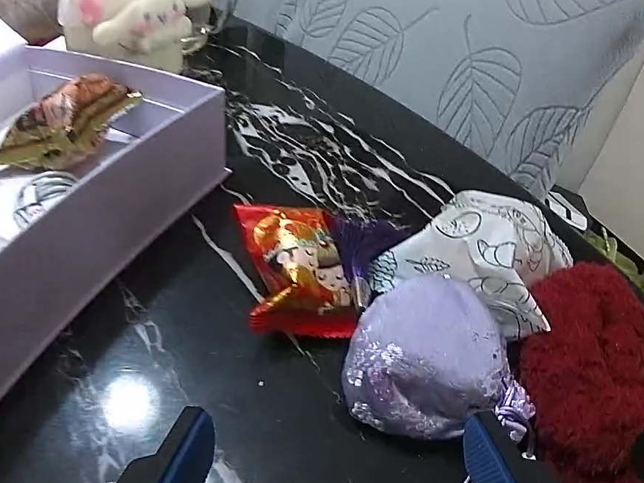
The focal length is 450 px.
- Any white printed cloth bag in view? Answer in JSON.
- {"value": true}
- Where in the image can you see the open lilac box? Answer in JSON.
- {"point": [42, 270]}
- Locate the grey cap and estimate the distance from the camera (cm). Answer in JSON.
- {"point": null, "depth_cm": null}
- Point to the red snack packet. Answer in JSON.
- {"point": [296, 270]}
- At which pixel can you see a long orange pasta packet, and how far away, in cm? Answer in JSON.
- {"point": null, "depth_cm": null}
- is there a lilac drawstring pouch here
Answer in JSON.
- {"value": true}
